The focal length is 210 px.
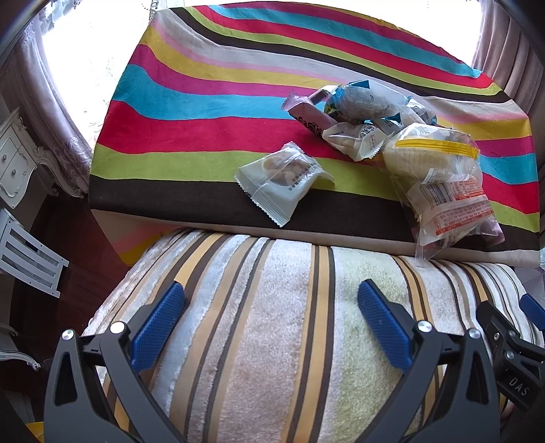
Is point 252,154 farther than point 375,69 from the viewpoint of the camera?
No

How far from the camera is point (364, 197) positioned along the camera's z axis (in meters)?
0.184

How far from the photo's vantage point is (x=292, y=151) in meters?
0.180

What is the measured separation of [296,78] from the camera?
11.87 inches

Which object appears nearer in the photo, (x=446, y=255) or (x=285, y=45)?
(x=446, y=255)

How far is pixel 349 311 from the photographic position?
3.93 inches

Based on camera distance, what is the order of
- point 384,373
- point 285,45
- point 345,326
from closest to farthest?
point 384,373
point 345,326
point 285,45

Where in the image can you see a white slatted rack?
[31,259]

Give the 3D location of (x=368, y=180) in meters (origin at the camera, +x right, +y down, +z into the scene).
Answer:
(0.099, -0.045, 0.195)

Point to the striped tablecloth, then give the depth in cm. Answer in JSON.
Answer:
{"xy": [204, 112], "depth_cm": 25.4}

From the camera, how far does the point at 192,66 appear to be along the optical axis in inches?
10.96

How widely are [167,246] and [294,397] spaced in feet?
0.481

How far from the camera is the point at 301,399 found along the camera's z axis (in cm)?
6.3

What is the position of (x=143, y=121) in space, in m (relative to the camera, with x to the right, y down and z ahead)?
(-0.186, -0.149, 0.236)

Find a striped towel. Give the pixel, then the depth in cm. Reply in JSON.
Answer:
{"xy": [273, 324], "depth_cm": 9.5}

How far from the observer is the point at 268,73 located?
0.304 metres

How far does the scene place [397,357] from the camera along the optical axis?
0.061 m

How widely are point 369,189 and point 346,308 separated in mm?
131

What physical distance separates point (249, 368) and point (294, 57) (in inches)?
18.99

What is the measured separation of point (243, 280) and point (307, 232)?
7.0cm
